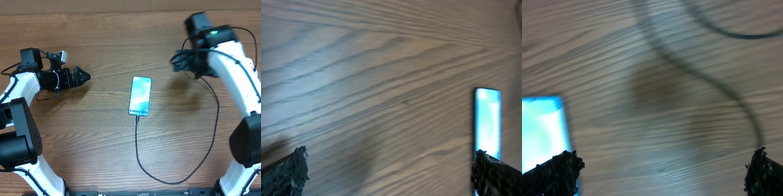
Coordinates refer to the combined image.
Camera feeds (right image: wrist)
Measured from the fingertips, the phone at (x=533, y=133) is 226 mm away.
